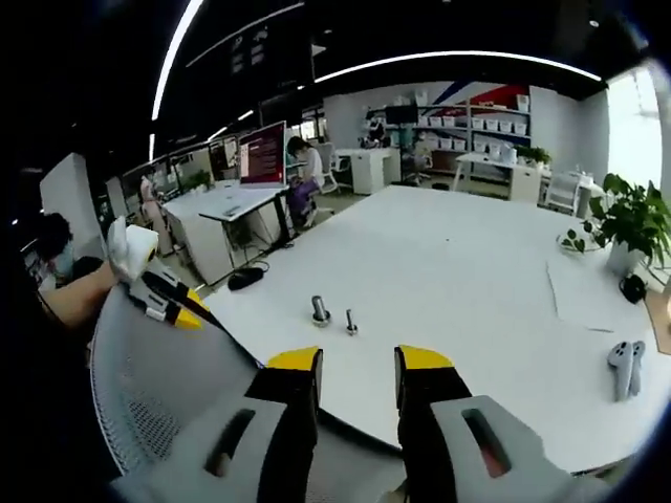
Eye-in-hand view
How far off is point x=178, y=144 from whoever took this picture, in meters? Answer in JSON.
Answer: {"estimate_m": 3.90}
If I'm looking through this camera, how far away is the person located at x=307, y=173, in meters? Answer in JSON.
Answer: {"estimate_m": 2.63}
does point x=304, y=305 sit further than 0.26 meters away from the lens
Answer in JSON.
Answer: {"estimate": true}
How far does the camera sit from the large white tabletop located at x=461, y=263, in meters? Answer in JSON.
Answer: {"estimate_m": 0.53}
